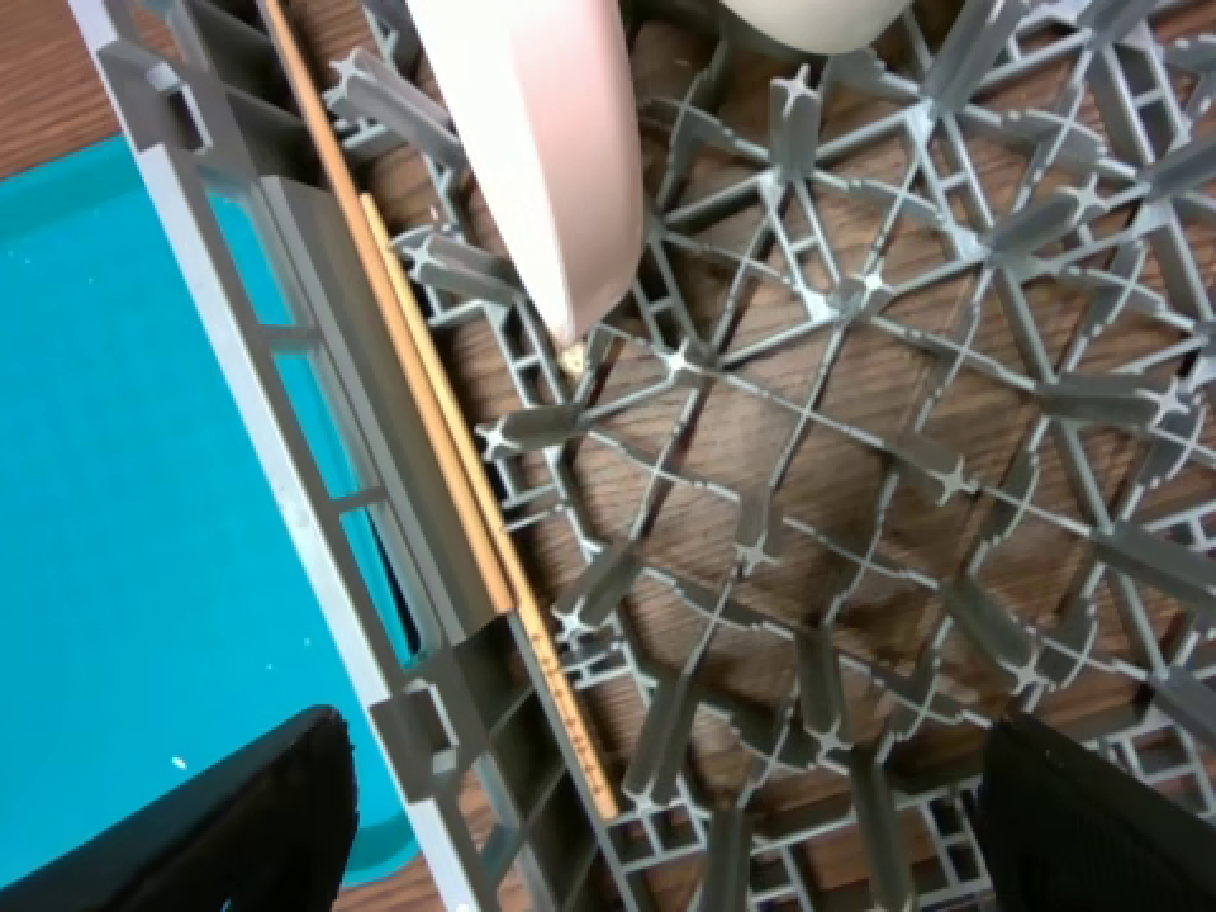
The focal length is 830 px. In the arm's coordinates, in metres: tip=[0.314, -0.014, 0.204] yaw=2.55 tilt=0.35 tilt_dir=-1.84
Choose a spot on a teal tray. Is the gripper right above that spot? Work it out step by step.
Teal tray: at (95, 634)
Going straight down, the gripper lands at: (731, 494)
Error right in the image: about -0.269 m
Error up in the image: about -0.070 m
Image right, in the arm's axes = (cos(yaw), sin(yaw)) = (cos(2.55), sin(2.55)) = (-0.830, 0.558)
Image up, in the arm's axes = (-sin(yaw), cos(yaw)) = (-0.558, -0.830)
Move = error right * image right + error up * image up = -0.269 * (-0.830, 0.558) + (-0.070) * (-0.558, -0.830) = (0.262, -0.092) m
New position = tip + move = (0.314, -0.014) + (0.262, -0.092) = (0.576, -0.106) m
Length of the move = sqrt(0.262^2 + (-0.092)^2) = 0.278 m
Lined up (within 0.02 m)? 0.278 >= 0.02, so no
